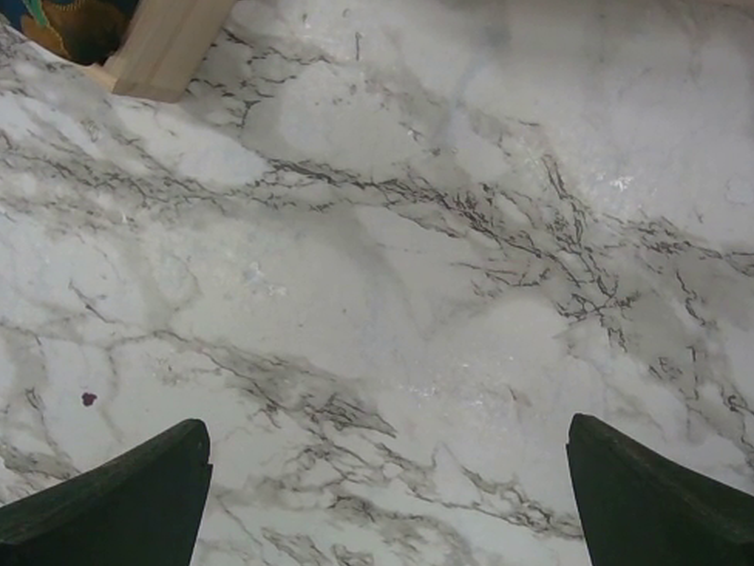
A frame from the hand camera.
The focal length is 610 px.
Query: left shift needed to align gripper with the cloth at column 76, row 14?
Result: Yes.
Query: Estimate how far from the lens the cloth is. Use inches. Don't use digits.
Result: Eight inches.
